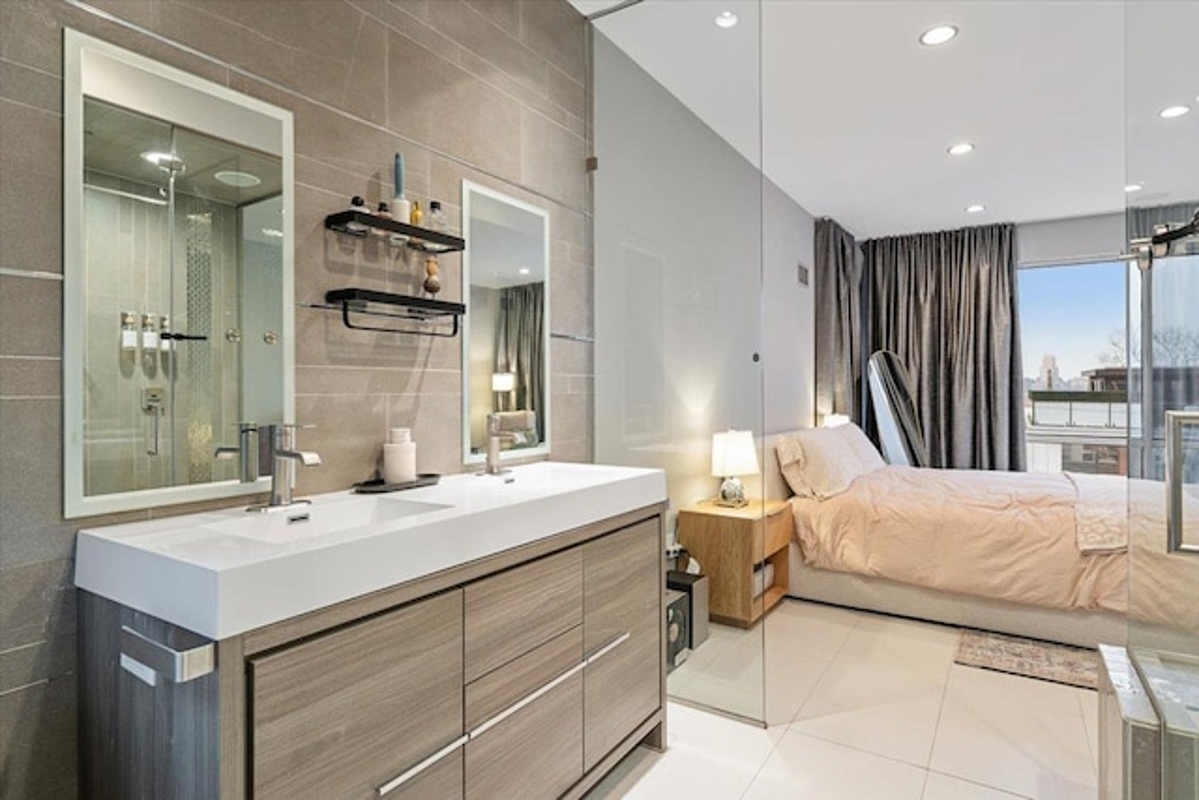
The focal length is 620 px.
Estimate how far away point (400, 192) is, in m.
1.723
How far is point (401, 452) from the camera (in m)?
1.701
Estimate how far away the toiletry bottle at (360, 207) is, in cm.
162.7
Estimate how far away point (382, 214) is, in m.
1.717
